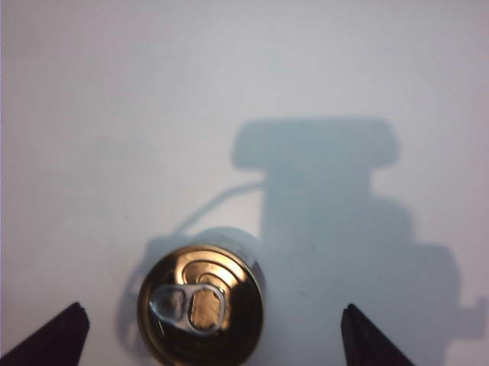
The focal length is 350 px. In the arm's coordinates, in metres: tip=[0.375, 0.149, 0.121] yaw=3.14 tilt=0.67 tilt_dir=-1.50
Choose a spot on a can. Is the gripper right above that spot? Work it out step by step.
Can: at (201, 297)
Going straight down, the gripper lands at: (236, 284)
Gap right in the image ≈ -0.014 m
Gap up in the image ≈ -0.006 m
Image right, in the arm's axes = (cos(yaw), sin(yaw)) = (cos(3.14), sin(3.14)) = (-1.000, 0.002)
Image up, in the arm's axes = (-sin(yaw), cos(yaw)) = (-0.002, -1.000)
Move = gap right × image right + gap up × image up = -0.014 × (-1.000, 0.002) + (-0.006) × (-0.002, -1.000) = (0.014, 0.006) m
New position = tip + move = (0.375, 0.149) + (0.014, 0.006) = (0.389, 0.155) m
Distance to move = √(0.014² + 0.006²) = 0.015 m
Lined up (within 0.02 m)? 0.015 < 0.02, so yes
